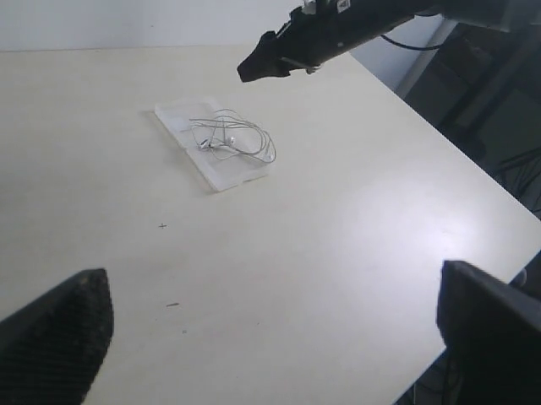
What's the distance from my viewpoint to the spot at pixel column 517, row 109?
244.8 cm
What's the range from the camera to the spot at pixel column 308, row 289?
52.9 cm
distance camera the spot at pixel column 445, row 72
278.2 cm
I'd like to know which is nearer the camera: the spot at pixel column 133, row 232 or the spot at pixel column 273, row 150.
The spot at pixel column 133, row 232
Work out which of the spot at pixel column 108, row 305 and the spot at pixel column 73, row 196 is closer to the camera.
The spot at pixel column 108, row 305
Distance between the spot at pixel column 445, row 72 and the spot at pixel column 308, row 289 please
266.3 cm
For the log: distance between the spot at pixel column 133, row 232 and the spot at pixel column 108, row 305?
39.6 cm
